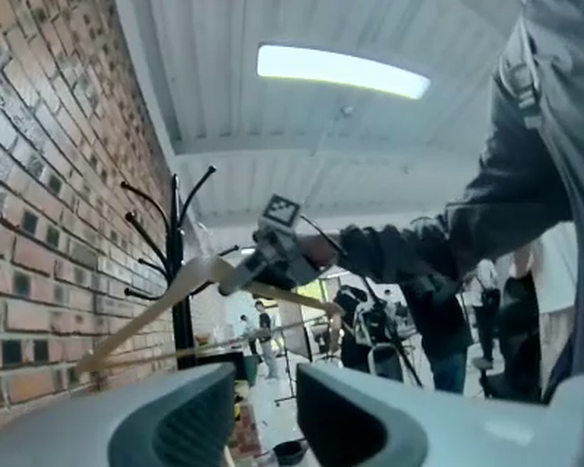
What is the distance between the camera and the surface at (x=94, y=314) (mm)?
423 mm
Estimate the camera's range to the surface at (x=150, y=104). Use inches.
43.0 in
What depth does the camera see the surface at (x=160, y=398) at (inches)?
2.0 in
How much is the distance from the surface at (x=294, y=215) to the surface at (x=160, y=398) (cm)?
31.8 cm
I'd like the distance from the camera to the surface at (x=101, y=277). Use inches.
19.5 in
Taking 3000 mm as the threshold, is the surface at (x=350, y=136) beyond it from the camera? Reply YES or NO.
NO
